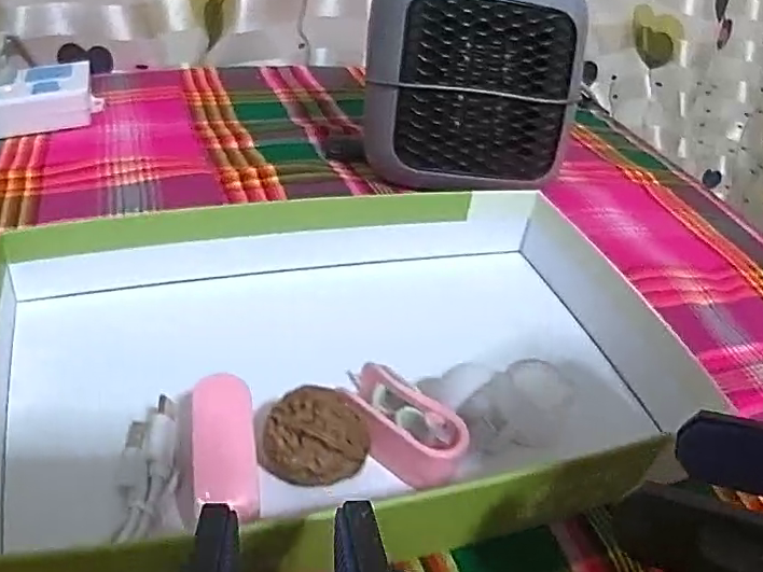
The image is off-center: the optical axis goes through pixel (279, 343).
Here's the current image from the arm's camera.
1. Camera-frame coordinates of the white power strip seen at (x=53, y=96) (x right, y down, z forward), in inches?
[-5.8, -6.5, 15.2]
2. Can you work out the 3D position of the grey heater relative to the camera? Please use x right, y down, z forward and give the numbers in inches.
[3.8, -6.2, 11.7]
3. camera frame is x right, y down, z forward. where is the pink clip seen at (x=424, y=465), in inches?
[1.7, 1.3, 7.7]
